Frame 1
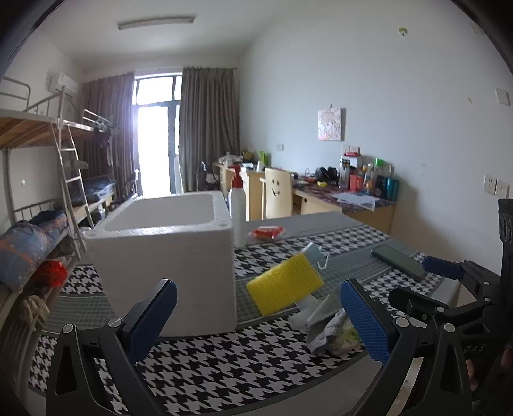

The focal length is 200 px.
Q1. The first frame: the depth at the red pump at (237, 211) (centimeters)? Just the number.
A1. 44.9

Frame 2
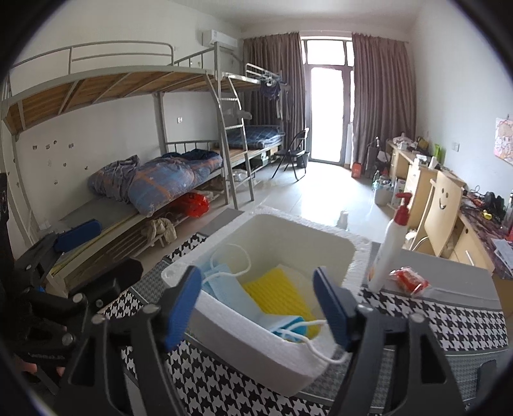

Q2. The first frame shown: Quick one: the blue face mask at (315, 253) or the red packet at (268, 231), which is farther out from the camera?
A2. red packet

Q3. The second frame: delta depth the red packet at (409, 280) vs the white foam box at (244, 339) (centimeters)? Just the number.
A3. 17.8

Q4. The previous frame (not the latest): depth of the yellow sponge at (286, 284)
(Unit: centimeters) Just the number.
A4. 29.9

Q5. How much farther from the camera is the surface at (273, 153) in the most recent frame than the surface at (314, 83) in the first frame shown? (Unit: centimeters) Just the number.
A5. 166.1

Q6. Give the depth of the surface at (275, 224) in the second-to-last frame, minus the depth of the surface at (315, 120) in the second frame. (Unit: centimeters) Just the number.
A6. -266.0

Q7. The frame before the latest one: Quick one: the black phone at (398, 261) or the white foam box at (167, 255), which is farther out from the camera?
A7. black phone

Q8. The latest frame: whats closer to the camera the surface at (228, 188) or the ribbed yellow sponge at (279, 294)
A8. ribbed yellow sponge at (279, 294)

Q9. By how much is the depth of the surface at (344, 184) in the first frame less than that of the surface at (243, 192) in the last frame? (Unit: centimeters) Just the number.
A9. 119.9

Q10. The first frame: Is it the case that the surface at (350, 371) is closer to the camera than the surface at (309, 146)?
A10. Yep.

